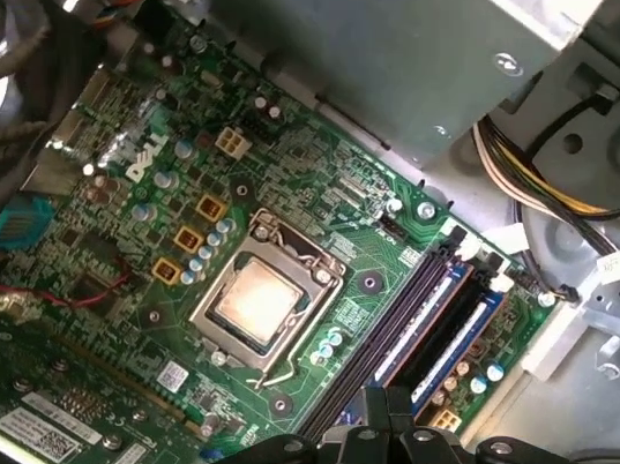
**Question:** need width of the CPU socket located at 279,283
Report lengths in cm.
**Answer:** 5.0 centimetres.

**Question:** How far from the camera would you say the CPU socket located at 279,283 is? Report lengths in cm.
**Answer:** 21.5 centimetres.

